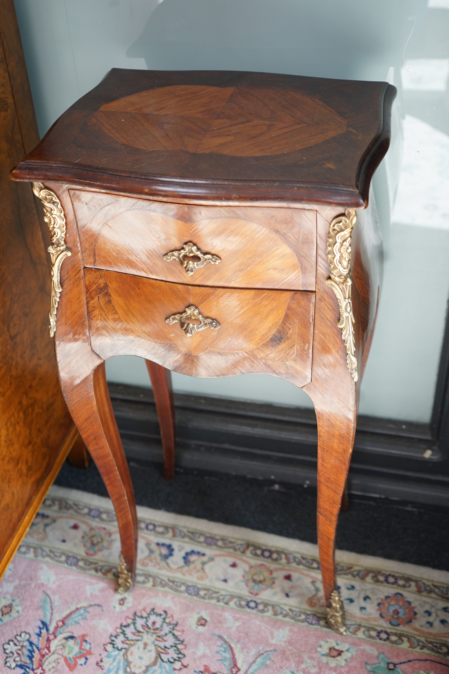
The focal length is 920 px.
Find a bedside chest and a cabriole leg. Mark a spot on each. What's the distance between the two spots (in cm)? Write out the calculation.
Bedside chest: pixel (217, 251), depth ~ 106.5 cm
Cabriole leg: pixel (106, 460), depth ~ 131.3 cm
Offset across the image ~ 31.6 cm
Depth offset = 131.3 - 106.5 = 24.8 cm
Straight-line distance = sqrt(offset across the image**2 + depth offset**2) = sqrt(31.6**2 + 24.8**2) = 40.2 cm
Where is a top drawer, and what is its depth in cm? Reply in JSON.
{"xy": [209, 232], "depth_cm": 105.3}
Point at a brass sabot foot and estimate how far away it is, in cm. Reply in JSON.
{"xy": [336, 613], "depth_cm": 138.1}
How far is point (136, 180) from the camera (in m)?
1.018
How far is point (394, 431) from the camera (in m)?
1.586
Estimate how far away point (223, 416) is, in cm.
167.3
